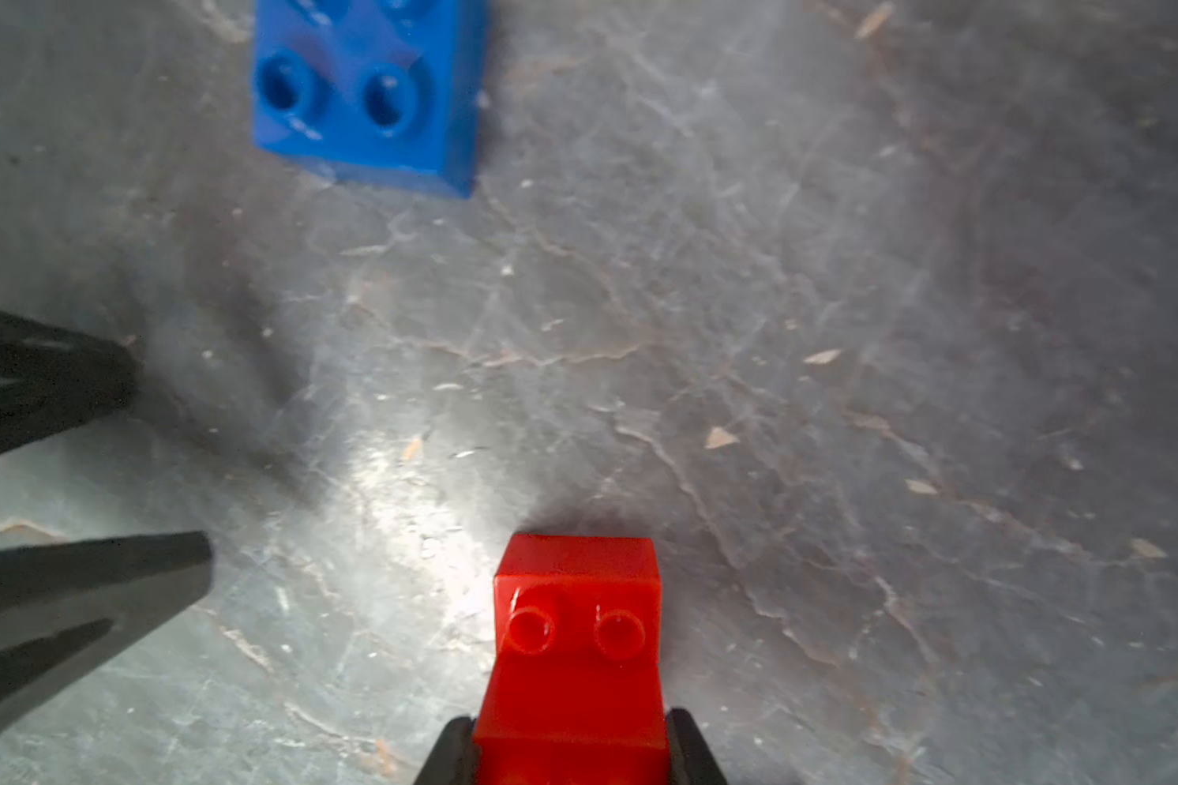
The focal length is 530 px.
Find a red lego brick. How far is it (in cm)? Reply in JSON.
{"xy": [572, 712], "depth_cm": 8.8}
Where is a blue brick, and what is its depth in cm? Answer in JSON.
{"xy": [367, 70], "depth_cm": 8.2}
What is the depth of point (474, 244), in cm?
10.6
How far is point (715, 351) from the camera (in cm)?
10.7
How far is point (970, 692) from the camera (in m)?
0.12
